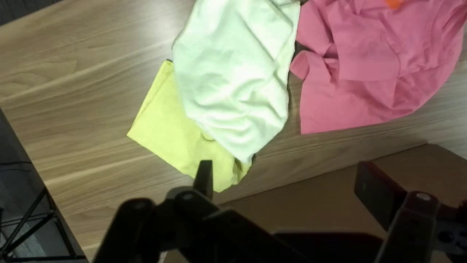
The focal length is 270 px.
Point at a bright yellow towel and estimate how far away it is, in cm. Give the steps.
Location: (166, 132)
Edge pixels: (146, 96), (249, 166)
Size in the image = √((249 − 146)² + (166 − 96)²) = 125 px
True size ≈ 21.4 cm
Depth = focal length × true size ÷ size in the image = 270 × 21.4 ÷ 125 = 46.2 cm
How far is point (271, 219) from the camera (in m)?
0.41
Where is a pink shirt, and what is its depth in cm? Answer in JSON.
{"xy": [375, 67], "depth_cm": 38.1}
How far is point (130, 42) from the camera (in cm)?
43.6
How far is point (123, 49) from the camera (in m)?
0.44
